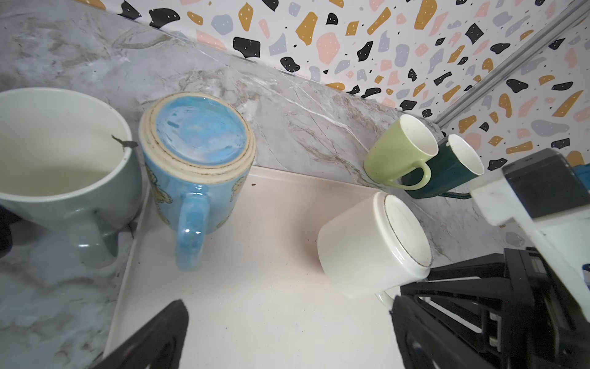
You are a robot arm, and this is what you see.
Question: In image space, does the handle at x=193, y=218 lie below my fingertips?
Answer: No.

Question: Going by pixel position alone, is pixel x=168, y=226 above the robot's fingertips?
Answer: Yes.

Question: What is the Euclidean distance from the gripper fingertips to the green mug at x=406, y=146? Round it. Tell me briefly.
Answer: 0.32m in a straight line.

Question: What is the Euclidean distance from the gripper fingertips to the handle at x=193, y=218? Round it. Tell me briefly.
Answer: 0.09m in a straight line.

